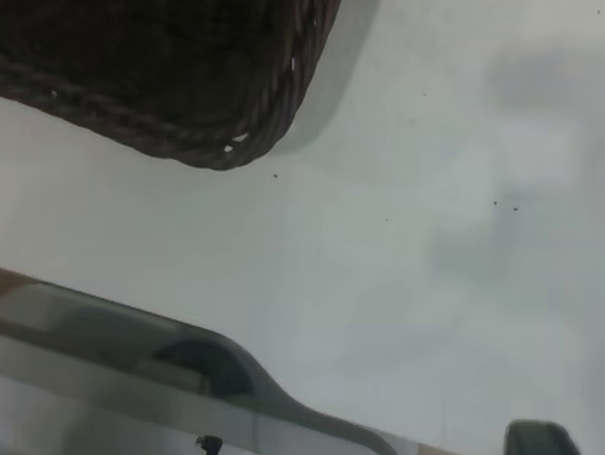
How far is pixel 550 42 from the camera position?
0.41 m

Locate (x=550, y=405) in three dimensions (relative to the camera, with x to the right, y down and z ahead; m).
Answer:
(0.120, 0.086, 0.434)

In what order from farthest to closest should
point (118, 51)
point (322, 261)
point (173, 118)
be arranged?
point (322, 261) > point (118, 51) > point (173, 118)

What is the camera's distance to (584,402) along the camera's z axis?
0.43 metres

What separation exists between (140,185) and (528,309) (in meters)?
0.20

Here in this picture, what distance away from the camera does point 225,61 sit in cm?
41.4

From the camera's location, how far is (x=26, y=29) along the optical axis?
14.99 inches

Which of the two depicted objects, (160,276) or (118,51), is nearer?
(118,51)

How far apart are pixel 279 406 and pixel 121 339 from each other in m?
0.21

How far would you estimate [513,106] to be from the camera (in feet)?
1.37

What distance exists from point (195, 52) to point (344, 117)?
0.07m

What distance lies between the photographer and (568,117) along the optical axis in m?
0.41

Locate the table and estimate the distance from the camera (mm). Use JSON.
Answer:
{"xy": [581, 121], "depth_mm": 414}

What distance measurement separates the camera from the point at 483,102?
0.42 metres

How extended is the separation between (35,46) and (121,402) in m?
0.51

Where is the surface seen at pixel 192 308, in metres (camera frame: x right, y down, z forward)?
(-0.055, 0.041, 0.459)

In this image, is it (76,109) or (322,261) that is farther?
(322,261)

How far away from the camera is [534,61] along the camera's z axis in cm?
41.4
